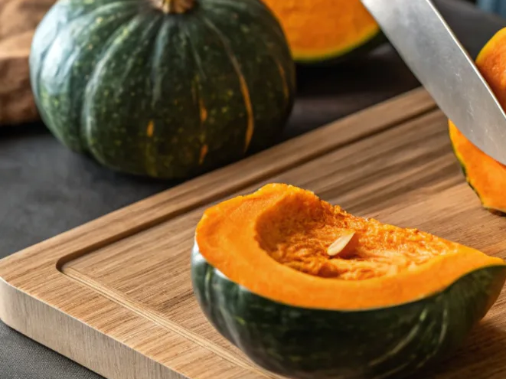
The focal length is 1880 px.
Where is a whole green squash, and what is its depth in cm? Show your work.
Position in the image: (161, 70)
Edges: (30, 58), (292, 80)
Span in the image = sqrt((292 - 30)^2 + (80 - 58)^2) = 263 px
Actual span: about 15.1 cm
Depth = focal length * actual span / span in the image = 1880 * 15.1 / 263 = 107.9 cm
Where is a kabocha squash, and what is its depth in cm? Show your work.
Position in the image: (336, 288)
Edges: (192, 260), (482, 315)
Span in the image = sqrt((482 - 192)^2 + (315 - 260)^2) = 295 px
Actual span: about 13.4 cm
Depth = focal length * actual span / span in the image = 1880 * 13.4 / 295 = 85.4 cm
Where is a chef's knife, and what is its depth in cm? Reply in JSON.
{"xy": [426, 40], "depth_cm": 106.0}
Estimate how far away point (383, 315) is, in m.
0.833
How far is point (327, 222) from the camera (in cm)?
92.3
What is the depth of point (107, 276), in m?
0.977
